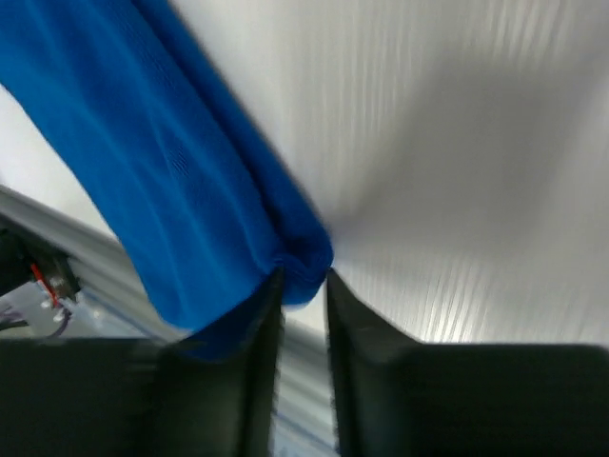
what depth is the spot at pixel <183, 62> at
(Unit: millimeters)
Roughly 142 mm.
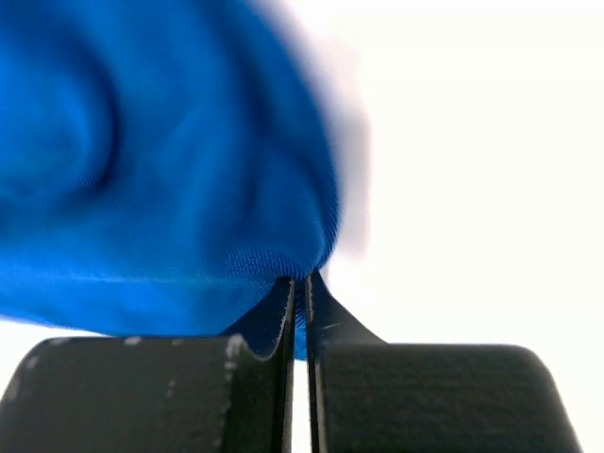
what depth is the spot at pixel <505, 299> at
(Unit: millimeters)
Roughly 173 mm.
